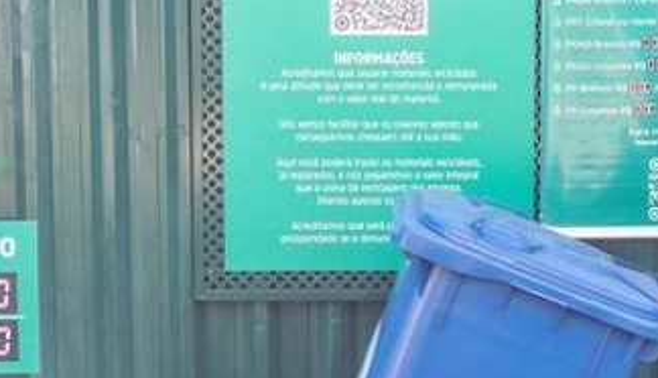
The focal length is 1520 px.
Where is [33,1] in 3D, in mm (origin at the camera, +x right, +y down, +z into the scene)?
(-857, -546, 4485)

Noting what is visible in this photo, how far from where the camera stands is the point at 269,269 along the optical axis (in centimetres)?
450

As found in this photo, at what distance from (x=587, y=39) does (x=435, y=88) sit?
471 millimetres

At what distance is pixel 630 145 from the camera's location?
446 centimetres

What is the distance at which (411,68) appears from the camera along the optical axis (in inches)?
175

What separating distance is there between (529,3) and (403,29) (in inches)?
14.8

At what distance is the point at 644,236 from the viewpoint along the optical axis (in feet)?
14.7

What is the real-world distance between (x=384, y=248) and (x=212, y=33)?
2.66 feet

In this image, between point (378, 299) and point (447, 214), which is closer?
point (447, 214)

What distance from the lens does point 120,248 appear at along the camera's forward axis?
455 centimetres

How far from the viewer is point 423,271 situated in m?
3.41

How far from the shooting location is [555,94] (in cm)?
444

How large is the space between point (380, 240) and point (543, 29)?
784 millimetres

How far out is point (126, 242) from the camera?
455cm

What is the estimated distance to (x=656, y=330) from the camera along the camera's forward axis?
3.32 metres

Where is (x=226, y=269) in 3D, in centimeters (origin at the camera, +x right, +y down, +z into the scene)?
(-30, 24, 451)

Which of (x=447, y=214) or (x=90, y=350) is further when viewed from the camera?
(x=90, y=350)

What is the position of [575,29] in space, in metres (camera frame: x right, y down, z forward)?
(0.72, -0.47, 4.43)

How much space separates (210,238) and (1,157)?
654 millimetres

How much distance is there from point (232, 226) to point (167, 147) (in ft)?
0.99

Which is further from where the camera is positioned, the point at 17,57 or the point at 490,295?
the point at 17,57
